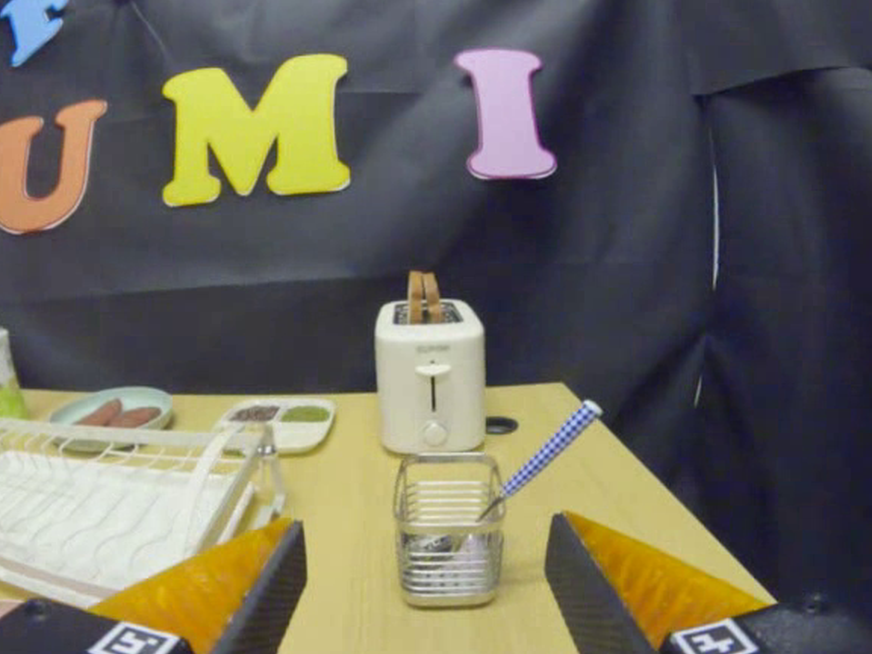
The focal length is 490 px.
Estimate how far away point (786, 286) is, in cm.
64.3
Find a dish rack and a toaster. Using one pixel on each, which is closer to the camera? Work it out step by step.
Dish rack: pixel (68, 507), depth: about 35.5 cm
Toaster: pixel (424, 356), depth: about 51.8 cm
Compare the depths: 35.5 < 51.8
Answer: dish rack
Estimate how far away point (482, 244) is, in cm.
84.2
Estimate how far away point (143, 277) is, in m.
0.77
